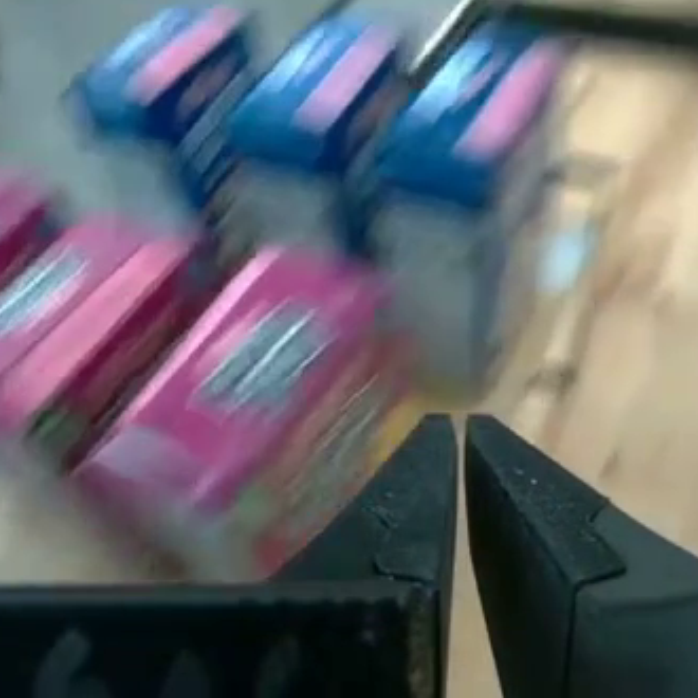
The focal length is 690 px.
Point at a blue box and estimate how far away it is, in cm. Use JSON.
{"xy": [464, 157], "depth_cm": 20.7}
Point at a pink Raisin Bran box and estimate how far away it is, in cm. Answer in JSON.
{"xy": [233, 457], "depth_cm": 14.6}
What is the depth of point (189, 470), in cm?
14.4
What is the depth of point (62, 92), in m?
2.383
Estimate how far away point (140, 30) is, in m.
0.269
